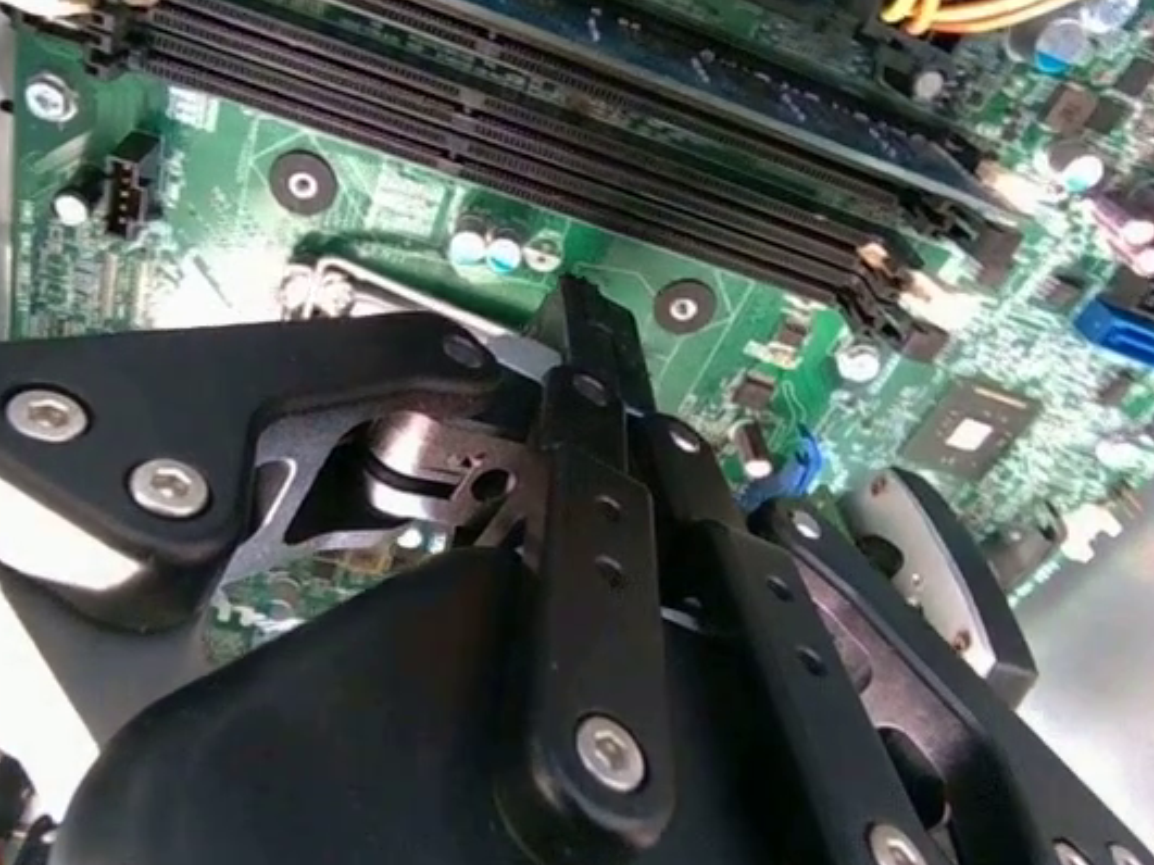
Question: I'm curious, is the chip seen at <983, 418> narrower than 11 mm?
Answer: No

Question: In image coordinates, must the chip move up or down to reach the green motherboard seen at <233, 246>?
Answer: Up

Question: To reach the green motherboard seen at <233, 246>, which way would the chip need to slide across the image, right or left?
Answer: Left

